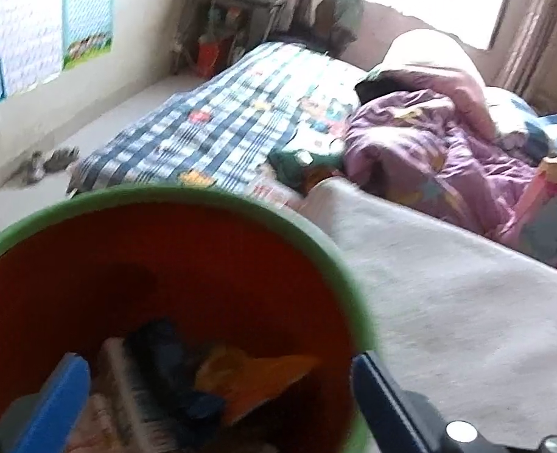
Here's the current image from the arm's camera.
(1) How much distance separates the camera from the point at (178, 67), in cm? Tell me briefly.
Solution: The point at (178, 67) lies at roughly 258 cm from the camera.
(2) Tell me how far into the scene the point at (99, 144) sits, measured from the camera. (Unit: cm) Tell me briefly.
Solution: The point at (99, 144) sits 173 cm from the camera.
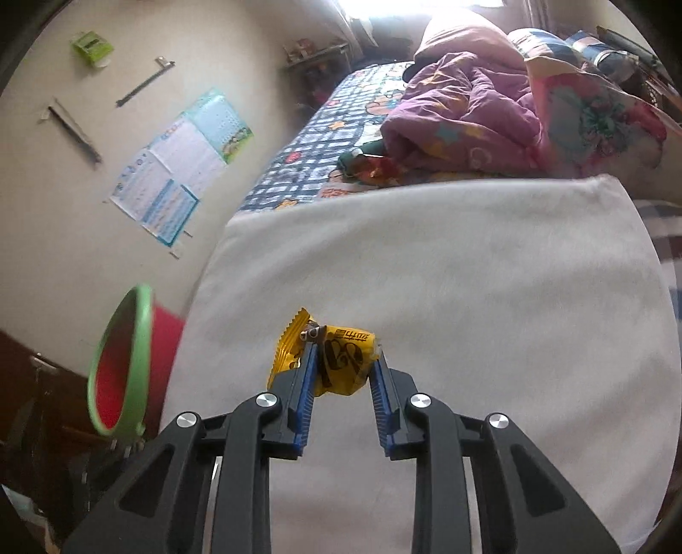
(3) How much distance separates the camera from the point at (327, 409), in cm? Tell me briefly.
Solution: The point at (327, 409) lies at roughly 18 cm from the camera.
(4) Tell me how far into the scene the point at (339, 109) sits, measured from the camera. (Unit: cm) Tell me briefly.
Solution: The point at (339, 109) sits 121 cm from the camera.
